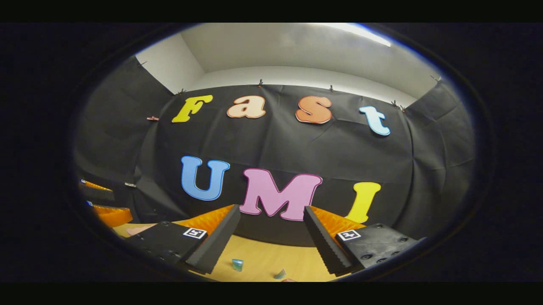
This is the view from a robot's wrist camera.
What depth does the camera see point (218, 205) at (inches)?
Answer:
approximately 26.0 in
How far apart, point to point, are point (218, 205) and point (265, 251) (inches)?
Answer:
approximately 16.7 in
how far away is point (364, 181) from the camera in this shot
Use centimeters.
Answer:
approximately 51.2 cm
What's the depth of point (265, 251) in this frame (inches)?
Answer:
approximately 22.3 in
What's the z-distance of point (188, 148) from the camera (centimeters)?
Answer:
approximately 69.1 cm
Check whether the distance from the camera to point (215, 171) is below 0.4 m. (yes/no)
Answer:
no
